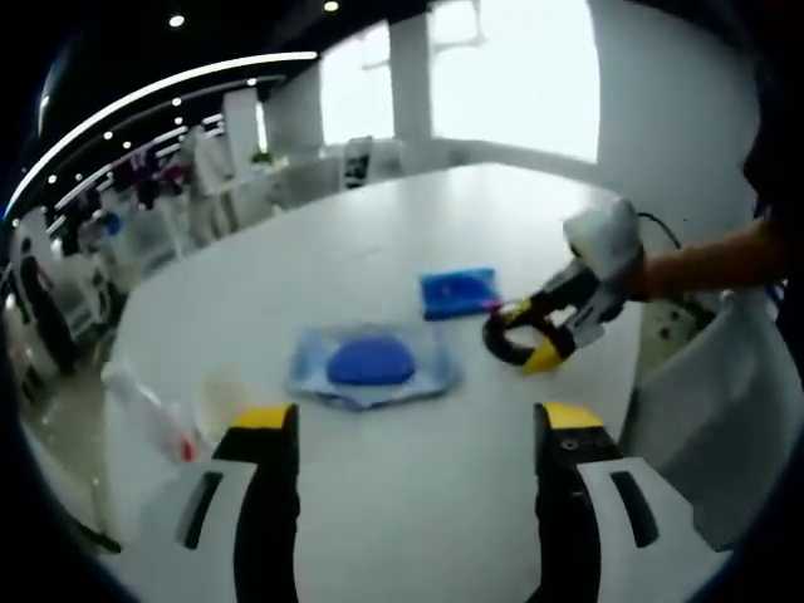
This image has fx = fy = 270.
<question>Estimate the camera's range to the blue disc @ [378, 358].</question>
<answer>Approximately 0.326 metres.</answer>
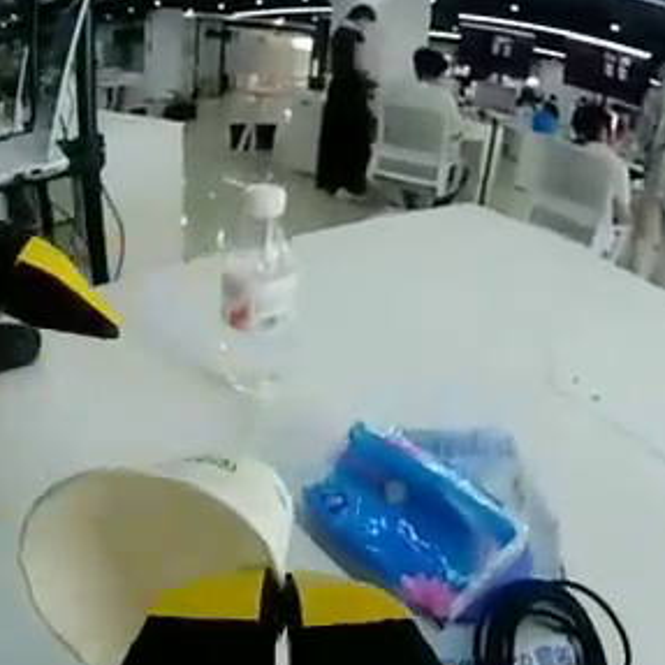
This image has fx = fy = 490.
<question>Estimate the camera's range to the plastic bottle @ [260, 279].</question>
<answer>Approximately 0.366 metres.</answer>
